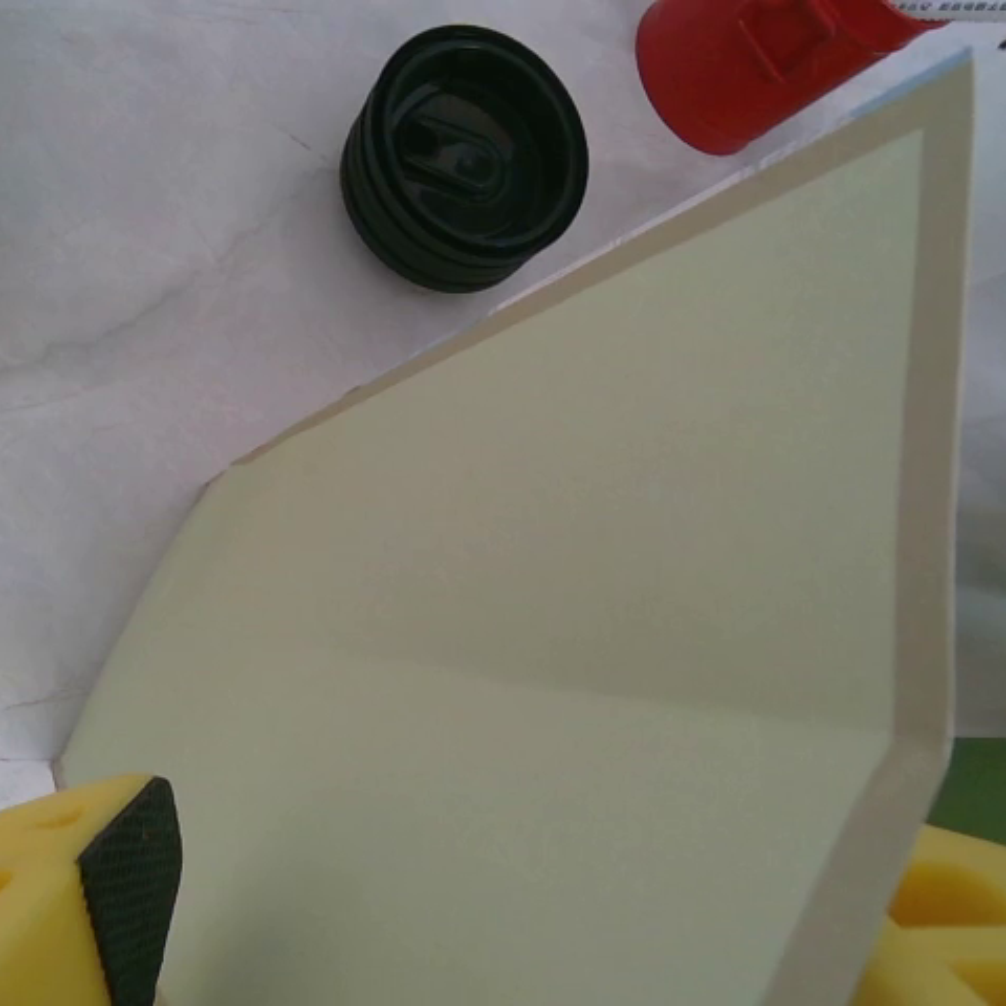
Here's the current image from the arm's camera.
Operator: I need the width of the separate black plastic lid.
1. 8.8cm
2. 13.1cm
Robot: 1. 8.8cm
